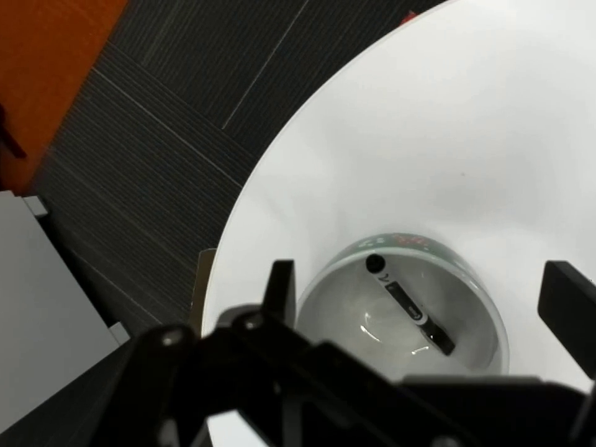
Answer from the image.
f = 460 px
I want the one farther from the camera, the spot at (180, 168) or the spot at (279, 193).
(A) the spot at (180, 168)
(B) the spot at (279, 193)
(A) the spot at (180, 168)
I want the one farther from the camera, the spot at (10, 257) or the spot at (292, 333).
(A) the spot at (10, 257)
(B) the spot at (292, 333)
(A) the spot at (10, 257)
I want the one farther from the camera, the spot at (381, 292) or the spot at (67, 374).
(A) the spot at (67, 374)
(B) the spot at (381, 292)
(A) the spot at (67, 374)
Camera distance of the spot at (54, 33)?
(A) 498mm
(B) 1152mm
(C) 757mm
(B) 1152mm
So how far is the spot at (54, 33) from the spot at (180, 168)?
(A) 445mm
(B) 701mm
(A) 445mm
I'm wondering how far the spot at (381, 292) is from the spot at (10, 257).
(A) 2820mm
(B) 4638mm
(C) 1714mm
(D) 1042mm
(D) 1042mm
